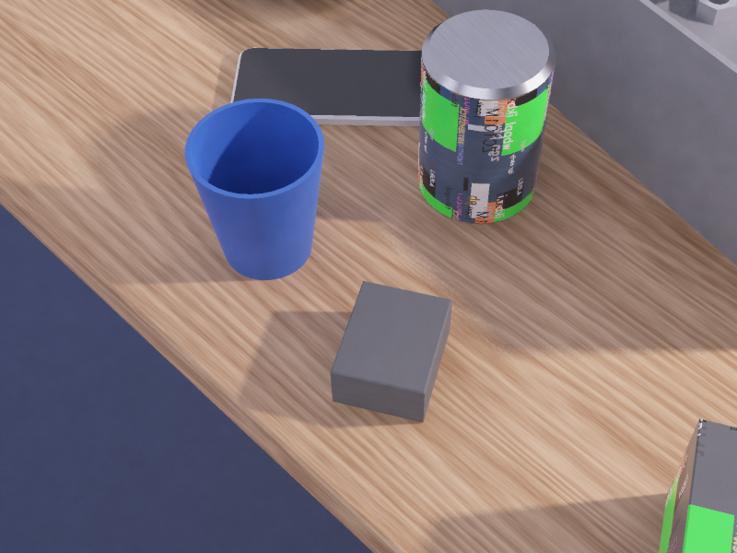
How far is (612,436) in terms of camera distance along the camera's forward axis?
1.895ft

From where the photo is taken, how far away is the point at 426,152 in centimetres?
64.4

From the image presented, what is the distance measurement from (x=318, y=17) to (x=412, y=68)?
0.306ft

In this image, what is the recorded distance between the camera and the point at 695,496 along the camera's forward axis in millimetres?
474

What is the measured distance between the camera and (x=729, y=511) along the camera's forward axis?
469 mm

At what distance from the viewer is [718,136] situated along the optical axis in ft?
1.99

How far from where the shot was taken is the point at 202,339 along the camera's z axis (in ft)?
2.03

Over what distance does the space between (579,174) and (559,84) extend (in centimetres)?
6.5

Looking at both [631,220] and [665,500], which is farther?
[631,220]

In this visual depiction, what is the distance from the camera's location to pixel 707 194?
639 mm

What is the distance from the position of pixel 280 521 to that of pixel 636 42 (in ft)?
3.02

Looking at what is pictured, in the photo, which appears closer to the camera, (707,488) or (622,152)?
(707,488)

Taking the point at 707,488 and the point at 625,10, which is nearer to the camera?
the point at 707,488

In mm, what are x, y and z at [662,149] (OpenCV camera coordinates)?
(176, -76, 655)

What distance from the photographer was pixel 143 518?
1.40 metres

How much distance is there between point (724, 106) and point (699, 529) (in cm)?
24.3

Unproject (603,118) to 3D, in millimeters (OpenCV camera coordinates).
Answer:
(149, -100, 690)

